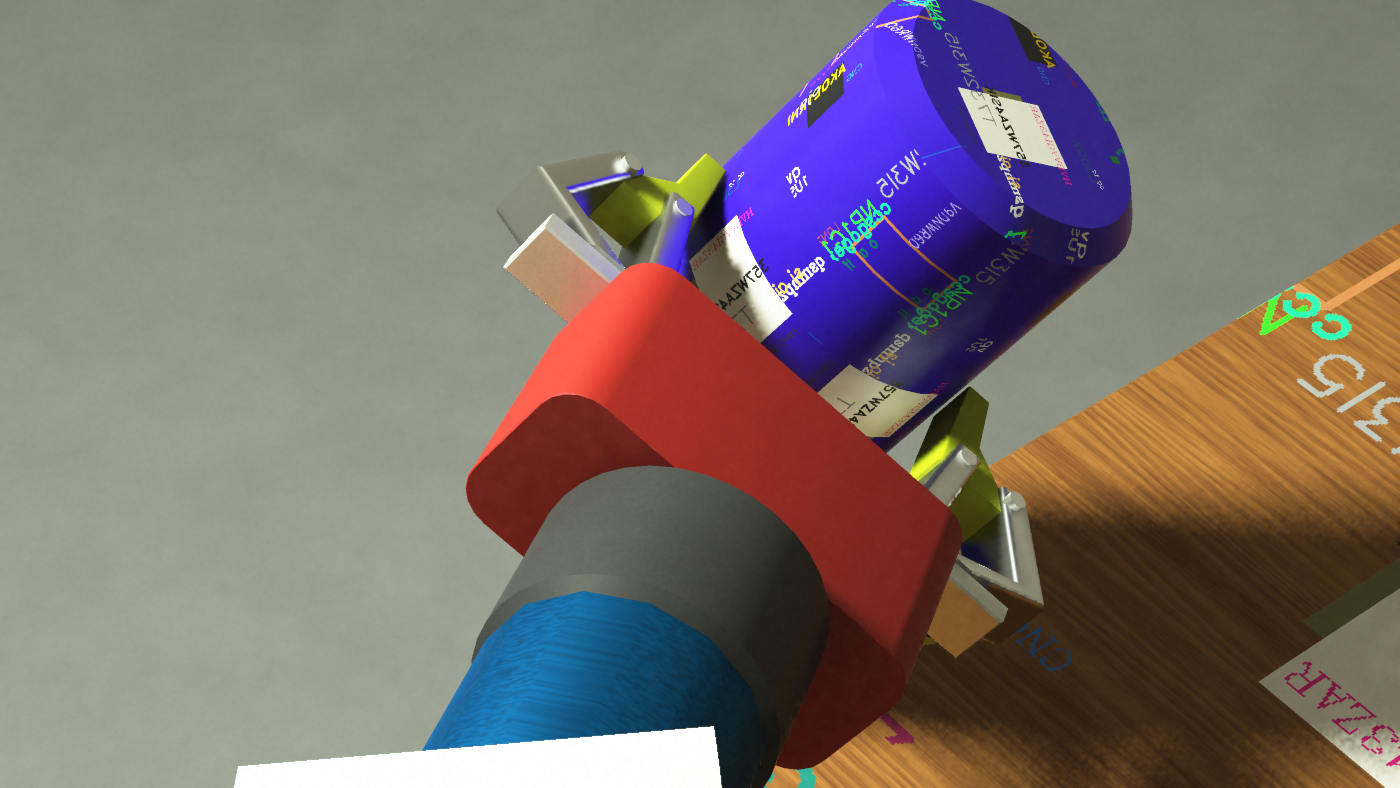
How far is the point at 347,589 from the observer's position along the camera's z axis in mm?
1663

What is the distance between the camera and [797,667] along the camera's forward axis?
2.030ft

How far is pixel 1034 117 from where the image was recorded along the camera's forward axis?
2.341 feet

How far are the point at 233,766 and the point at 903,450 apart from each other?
1.297 feet

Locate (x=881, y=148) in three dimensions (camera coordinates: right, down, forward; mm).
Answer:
(39, -53, 691)

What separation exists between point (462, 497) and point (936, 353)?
3.317 ft

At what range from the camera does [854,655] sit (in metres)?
0.65

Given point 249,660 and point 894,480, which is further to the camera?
point 249,660

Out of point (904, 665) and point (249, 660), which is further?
point (249, 660)

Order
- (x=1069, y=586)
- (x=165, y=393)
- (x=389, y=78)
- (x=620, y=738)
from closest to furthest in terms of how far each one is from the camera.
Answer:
(x=620, y=738), (x=1069, y=586), (x=165, y=393), (x=389, y=78)

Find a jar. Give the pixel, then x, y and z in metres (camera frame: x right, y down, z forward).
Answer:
(915, 211), at (0.046, -0.039, 0.690)

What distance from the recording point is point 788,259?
2.331ft

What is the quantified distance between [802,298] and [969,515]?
0.06 m

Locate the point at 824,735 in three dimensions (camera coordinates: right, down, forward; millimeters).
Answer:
(25, 70, 660)

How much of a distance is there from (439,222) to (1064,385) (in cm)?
38.0

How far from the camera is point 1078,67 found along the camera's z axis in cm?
195.0

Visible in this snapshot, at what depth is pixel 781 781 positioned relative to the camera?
786mm

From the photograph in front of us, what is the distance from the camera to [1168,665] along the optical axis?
808 millimetres
